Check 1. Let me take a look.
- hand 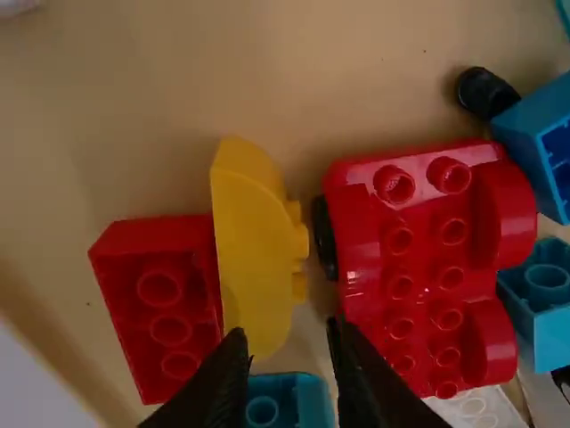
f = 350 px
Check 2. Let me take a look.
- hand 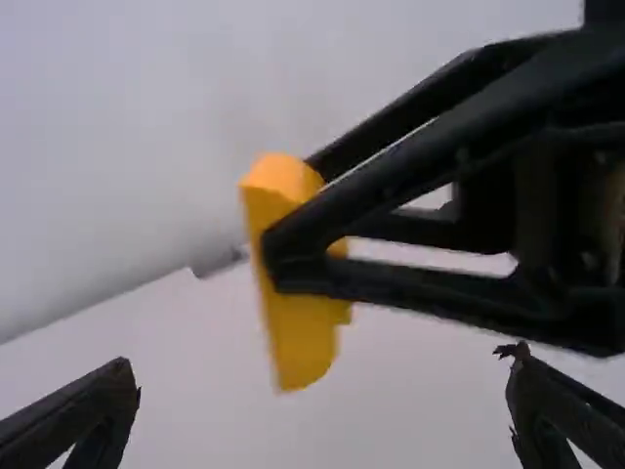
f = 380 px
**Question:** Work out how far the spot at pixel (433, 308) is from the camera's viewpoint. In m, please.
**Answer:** I'd estimate 0.085 m.

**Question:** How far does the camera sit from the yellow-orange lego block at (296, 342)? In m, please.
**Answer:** I'd say 0.100 m.

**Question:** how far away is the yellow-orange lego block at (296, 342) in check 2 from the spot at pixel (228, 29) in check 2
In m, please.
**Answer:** It comes to 0.351 m.

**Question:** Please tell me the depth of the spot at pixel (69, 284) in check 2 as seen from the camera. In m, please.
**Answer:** The spot at pixel (69, 284) in check 2 sits about 0.400 m away.

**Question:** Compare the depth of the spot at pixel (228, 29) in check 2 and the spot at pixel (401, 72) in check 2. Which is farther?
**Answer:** It's the spot at pixel (401, 72) in check 2.

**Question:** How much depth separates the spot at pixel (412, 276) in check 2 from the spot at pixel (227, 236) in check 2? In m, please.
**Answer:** By about 0.407 m.

